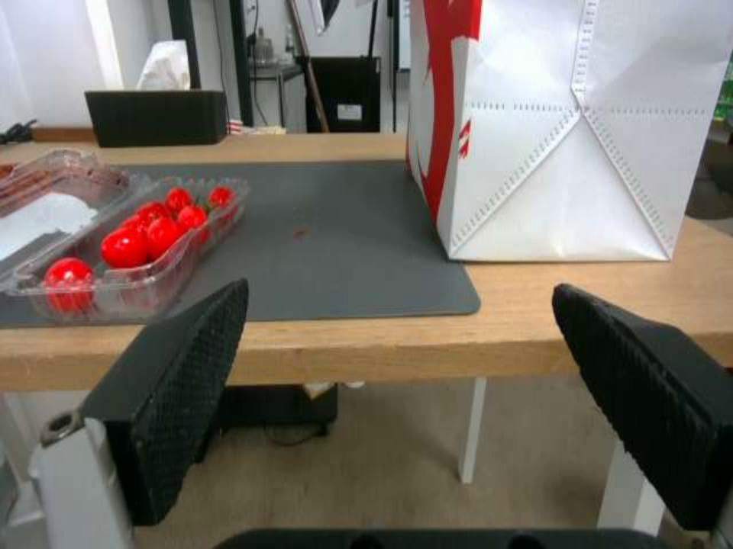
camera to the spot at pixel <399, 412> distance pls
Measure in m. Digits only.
1.378
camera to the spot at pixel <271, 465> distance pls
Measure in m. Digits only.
1.193
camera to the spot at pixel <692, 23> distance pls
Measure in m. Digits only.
0.253
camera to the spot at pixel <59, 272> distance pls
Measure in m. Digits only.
0.247
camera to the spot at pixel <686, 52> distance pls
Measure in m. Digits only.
0.257
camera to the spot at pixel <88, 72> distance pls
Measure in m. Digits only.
0.737
